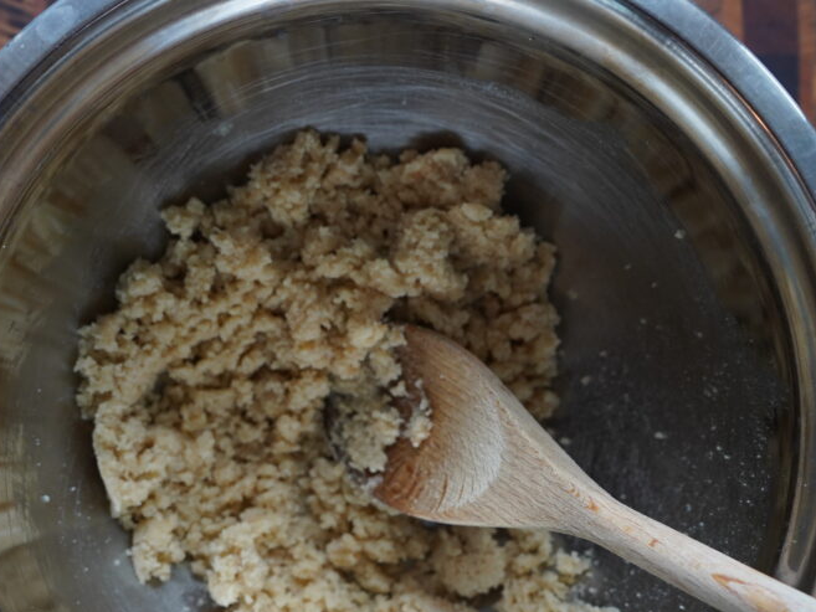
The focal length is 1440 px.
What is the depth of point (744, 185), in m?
0.404
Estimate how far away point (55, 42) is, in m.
0.386
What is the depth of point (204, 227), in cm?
45.8
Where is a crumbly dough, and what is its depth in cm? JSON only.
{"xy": [265, 441], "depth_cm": 47.9}
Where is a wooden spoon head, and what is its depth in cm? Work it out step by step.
Location: (448, 437)
Edge pixels: (441, 522), (453, 343)
Size in pixels = sqrt((453 - 441)^2 + (522 - 343)^2) = 179 px
True size ≈ 5.6 cm
Distance = focal length * true size / size in pixels = 1440 * 5.6 / 179 = 45.1 cm
